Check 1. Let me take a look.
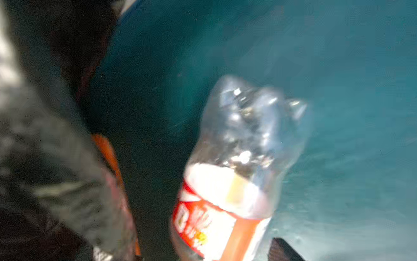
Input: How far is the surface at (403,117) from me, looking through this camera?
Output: 14.5 cm.
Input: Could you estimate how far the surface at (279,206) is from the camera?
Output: 17.2 cm.
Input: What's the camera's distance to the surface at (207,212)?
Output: 12.6 cm.
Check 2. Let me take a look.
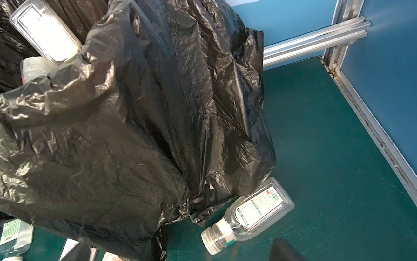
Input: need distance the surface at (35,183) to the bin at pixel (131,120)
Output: 9.7 cm.
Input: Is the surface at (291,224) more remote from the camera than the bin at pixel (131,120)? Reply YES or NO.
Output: YES.
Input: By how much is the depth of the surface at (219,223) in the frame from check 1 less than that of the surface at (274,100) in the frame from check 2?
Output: 42.3 cm.
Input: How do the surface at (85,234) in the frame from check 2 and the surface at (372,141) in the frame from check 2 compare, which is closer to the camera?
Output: The surface at (85,234) in the frame from check 2.
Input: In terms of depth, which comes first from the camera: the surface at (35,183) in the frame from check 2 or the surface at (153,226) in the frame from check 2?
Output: The surface at (35,183) in the frame from check 2.
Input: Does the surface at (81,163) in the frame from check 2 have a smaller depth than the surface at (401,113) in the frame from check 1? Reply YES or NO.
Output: NO.
